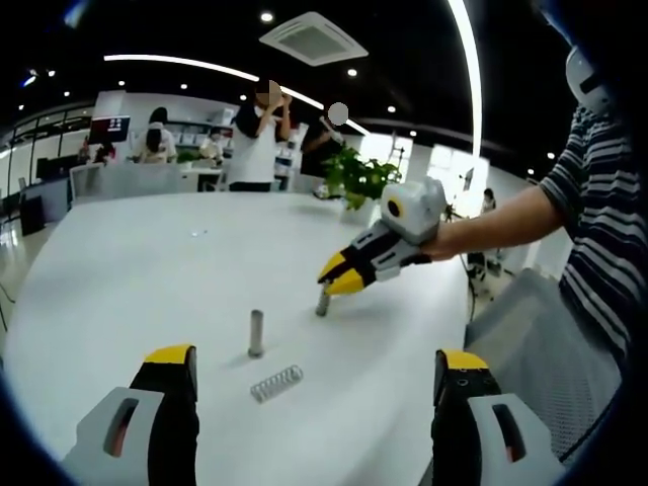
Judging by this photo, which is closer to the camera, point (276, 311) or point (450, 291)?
point (276, 311)

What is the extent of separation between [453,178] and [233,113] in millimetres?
5392

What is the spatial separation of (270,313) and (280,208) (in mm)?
744

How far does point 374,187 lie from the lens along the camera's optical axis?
0.854m

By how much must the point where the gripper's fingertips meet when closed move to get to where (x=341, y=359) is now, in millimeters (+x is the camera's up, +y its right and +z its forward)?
(-66, 21, 106)

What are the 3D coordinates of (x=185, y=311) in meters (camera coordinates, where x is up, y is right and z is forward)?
(-0.078, -0.174, 0.231)

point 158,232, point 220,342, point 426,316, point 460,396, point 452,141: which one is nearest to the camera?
point 460,396

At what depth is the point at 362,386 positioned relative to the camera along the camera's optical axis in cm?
18.9

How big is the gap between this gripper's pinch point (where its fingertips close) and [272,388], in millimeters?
98

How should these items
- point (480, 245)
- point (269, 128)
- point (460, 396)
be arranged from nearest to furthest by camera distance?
point (460, 396) → point (480, 245) → point (269, 128)

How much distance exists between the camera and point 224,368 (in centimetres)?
17.5

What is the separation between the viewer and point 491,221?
0.841ft

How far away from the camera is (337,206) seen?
1335 mm

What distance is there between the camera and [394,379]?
20.1 cm

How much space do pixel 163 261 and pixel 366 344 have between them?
0.368 meters

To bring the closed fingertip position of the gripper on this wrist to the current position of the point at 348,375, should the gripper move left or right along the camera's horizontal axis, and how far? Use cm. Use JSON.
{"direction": "right", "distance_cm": 2.7}

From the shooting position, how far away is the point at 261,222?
0.674 m

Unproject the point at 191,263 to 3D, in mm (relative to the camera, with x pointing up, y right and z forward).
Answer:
(-23, -233, 340)

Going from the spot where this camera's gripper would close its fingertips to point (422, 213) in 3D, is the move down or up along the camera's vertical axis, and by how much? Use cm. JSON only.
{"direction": "up", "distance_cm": 10.3}

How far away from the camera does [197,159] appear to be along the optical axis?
2.988 meters

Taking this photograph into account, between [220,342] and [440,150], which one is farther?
[440,150]

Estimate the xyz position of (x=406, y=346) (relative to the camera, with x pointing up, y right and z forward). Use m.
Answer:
(-0.131, 0.118, 0.256)

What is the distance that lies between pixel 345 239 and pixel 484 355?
0.513 m

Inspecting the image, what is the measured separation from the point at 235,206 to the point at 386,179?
64.4 cm

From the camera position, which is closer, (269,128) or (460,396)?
(460,396)

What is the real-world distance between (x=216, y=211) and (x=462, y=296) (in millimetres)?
820

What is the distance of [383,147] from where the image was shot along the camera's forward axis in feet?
16.234
